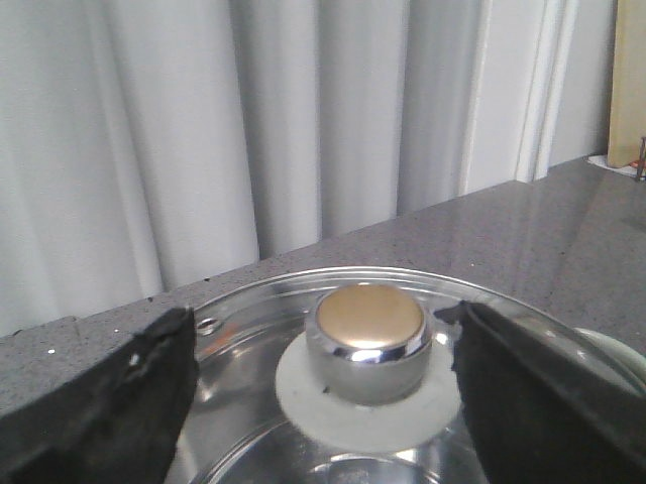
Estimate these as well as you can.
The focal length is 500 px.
Can you tell how far the point at 231,225 is from the camera, in inches? Round it. -> 22 inches.
Tell me the distance from the viewpoint to the point at 384,337. I need it in inches. Round it. -> 6 inches.
Let me know the depth of the point at 439,82. I need it in inches. Round it. -> 27 inches.
Given 50 inches, is the point at 320,204 nearer the camera than that? Write 1 for yes and 0 for no. -> 1
Say whether the point at 573,234 is located less than 10 inches from the camera that shot this. Write 1 for yes and 0 for no. -> 0
is the point at 468,167 closer than 60 inches to the camera
Write 1 for yes and 0 for no. -> 1
